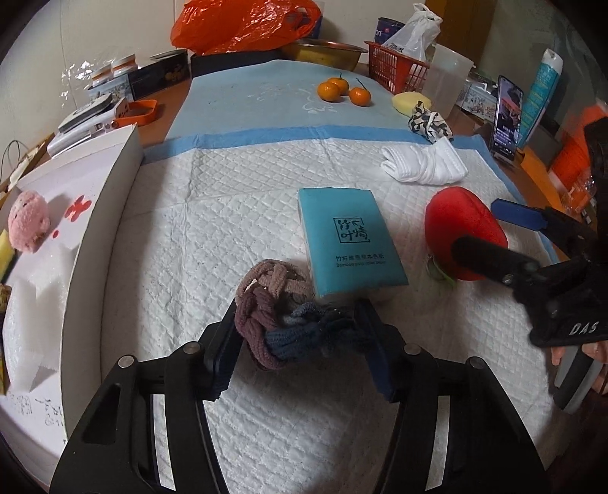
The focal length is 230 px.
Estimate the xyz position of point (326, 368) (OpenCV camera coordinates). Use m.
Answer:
(0.013, 0.063, 0.111)

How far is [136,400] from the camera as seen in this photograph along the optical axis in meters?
0.05

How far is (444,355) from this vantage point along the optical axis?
116mm

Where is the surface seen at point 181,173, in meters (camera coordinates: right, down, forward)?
(-0.107, -0.067, 0.182)

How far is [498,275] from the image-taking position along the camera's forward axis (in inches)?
3.21

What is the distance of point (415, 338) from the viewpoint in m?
0.12

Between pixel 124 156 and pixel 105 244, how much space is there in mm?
81

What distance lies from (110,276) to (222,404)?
0.11 metres

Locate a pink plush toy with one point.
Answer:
(29, 224)

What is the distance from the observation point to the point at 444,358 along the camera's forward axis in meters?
0.12

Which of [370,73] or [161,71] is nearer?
[161,71]

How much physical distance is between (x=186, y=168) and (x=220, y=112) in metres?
0.13

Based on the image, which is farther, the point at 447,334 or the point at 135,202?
the point at 135,202

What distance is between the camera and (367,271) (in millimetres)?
112

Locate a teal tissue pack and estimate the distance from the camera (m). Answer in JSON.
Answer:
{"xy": [349, 238], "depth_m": 0.123}

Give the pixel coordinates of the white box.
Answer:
(98,227)

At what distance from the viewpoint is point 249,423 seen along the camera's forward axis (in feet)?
0.30

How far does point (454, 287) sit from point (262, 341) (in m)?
0.14

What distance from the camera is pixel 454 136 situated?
11.16 inches

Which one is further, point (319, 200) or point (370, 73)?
point (370, 73)
